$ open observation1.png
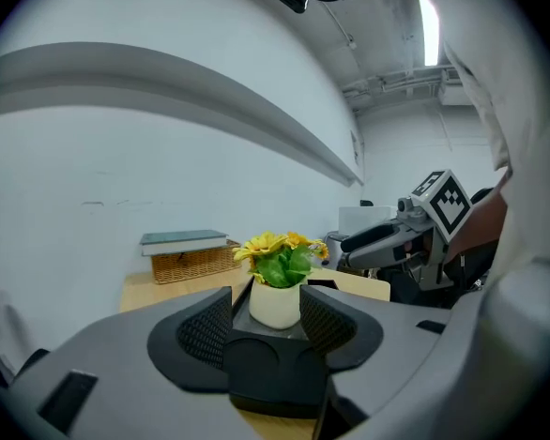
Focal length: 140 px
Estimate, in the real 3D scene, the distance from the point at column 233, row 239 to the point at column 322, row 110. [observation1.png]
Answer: About 130.1 centimeters apart.
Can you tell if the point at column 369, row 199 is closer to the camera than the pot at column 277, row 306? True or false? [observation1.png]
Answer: false
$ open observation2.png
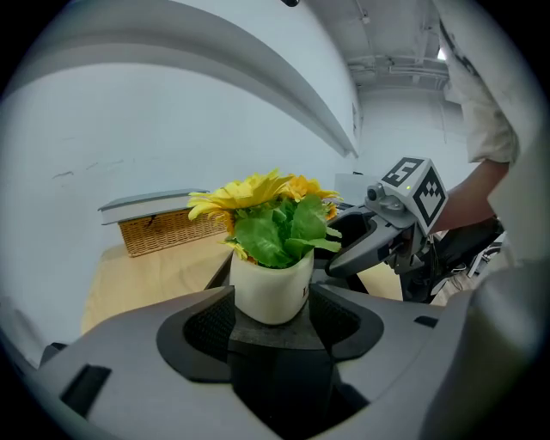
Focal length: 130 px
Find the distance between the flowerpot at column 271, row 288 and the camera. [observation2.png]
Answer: 11.5 centimeters from the camera.
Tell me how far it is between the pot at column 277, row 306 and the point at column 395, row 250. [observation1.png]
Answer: Best guess: 19.1 centimeters.
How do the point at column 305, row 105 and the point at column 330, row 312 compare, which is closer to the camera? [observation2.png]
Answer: It looks like the point at column 330, row 312 is nearer.
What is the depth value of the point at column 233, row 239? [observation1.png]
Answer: Around 62.4 centimeters.
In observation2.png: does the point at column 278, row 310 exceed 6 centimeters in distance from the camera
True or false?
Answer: true
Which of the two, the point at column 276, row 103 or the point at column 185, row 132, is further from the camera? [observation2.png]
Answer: The point at column 276, row 103, by depth.
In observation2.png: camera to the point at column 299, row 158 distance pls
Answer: 83.0 centimeters or so.
